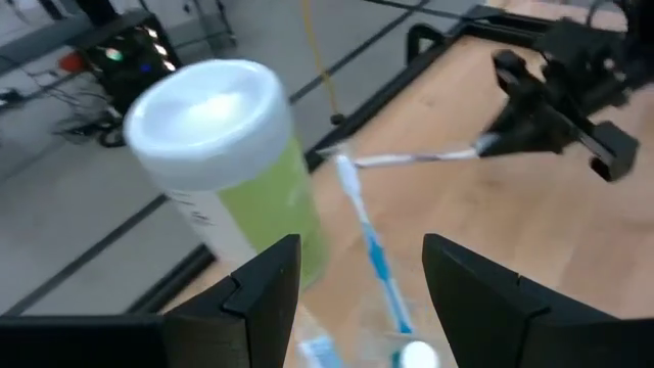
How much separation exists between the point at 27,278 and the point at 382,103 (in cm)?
179.5

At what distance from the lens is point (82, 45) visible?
6.142 ft

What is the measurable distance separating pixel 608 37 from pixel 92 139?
2513mm

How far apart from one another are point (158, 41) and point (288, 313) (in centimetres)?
250.2

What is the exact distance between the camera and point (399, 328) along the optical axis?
0.306 meters

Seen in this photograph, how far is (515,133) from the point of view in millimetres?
334

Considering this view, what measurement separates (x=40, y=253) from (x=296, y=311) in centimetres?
180.8

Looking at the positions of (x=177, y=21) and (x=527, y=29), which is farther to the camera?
(x=177, y=21)

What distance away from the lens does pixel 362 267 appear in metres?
0.354

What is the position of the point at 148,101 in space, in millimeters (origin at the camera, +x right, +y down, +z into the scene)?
(-122, -58, 222)

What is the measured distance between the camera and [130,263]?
1.436 meters

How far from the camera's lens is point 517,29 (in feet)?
1.901

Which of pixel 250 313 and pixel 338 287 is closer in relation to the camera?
pixel 250 313

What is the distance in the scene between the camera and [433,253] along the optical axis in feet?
0.319

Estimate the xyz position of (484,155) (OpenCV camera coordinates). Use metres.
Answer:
(0.166, -0.034, 0.353)

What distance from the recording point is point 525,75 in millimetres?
353

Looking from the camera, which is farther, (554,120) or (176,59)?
(176,59)

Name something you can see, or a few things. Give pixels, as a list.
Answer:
- blue toothbrush (370, 240)
